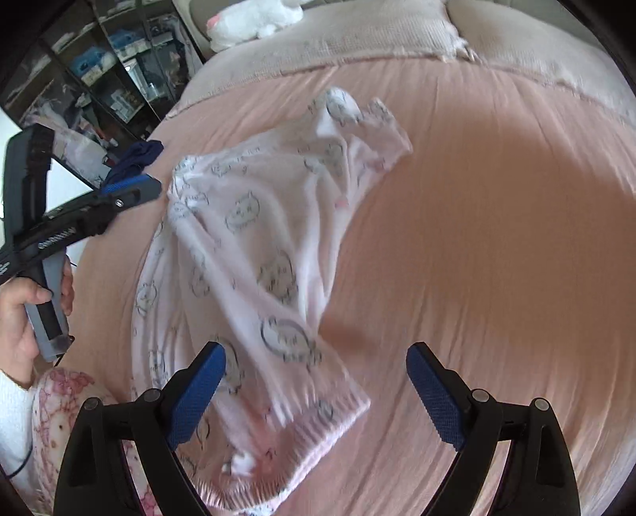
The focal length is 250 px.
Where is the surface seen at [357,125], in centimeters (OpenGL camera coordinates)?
(3.6, 13.2, -18.9)

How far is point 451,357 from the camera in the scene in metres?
0.108

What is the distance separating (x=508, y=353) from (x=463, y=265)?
58 mm

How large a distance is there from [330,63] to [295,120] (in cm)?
20.4

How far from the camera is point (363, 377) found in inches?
4.75

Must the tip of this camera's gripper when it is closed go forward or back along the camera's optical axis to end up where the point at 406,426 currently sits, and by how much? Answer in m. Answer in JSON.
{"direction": "back", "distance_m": 0.027}

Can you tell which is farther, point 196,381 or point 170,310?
point 170,310

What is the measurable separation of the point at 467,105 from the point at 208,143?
32.9 centimetres

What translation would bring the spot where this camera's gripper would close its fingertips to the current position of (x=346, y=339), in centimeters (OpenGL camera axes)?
(1.5, -0.1, -0.3)

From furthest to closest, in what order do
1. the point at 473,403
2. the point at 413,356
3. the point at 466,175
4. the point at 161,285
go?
the point at 161,285, the point at 466,175, the point at 413,356, the point at 473,403

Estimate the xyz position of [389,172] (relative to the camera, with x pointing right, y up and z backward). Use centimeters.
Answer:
(5.2, 7.3, -16.4)

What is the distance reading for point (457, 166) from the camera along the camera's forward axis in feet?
0.480

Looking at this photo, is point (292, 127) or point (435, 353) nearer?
point (435, 353)

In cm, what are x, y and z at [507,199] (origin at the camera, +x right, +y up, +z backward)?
(12.9, 5.0, -12.5)

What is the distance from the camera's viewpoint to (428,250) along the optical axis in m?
0.134

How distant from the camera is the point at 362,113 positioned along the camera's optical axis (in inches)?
7.77

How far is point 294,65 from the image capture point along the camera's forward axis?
1.061 ft

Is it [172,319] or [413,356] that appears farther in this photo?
[172,319]

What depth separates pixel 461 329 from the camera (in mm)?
111

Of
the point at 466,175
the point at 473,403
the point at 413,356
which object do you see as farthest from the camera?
the point at 466,175

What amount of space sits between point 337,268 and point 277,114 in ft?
0.745

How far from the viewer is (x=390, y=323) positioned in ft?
0.416

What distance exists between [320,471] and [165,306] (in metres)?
0.183

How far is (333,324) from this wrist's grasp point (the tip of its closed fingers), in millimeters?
13

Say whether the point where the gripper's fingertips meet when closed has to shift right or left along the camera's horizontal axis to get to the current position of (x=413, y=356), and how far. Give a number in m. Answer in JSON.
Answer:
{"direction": "right", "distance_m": 0.042}

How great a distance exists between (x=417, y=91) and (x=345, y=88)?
0.091m

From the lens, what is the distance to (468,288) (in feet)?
0.386
